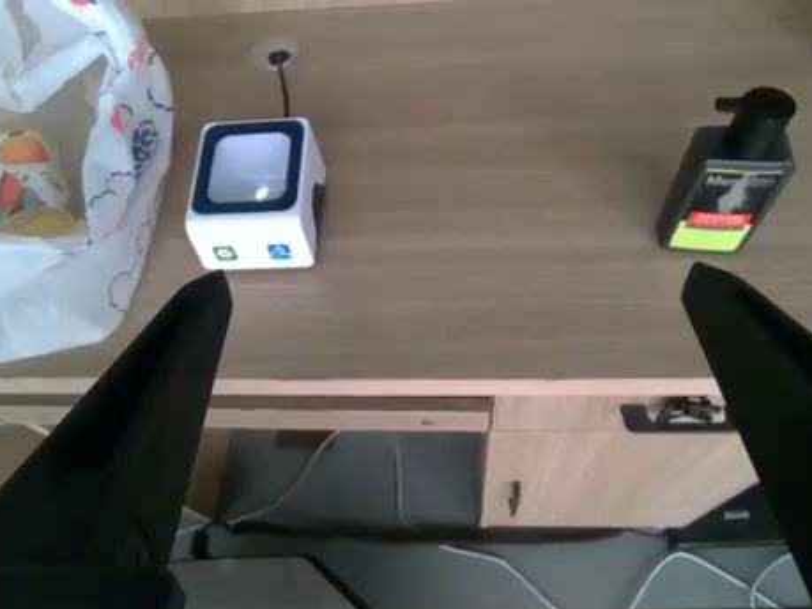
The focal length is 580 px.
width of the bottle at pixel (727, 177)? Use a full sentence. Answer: The true width of the bottle at pixel (727, 177) is 6.9 cm.
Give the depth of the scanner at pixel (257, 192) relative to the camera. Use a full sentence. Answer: From the viewpoint of this photo, the scanner at pixel (257, 192) is 45.3 cm away.
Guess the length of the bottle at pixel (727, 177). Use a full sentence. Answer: Tip to tip, the bottle at pixel (727, 177) measures about 12.9 cm.
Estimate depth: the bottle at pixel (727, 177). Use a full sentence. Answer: As far as I can tell, the bottle at pixel (727, 177) is 39.1 cm from the camera.
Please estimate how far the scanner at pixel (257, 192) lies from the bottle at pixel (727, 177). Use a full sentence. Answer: The vector from the scanner at pixel (257, 192) to the bottle at pixel (727, 177) has a length of 34.0 cm.
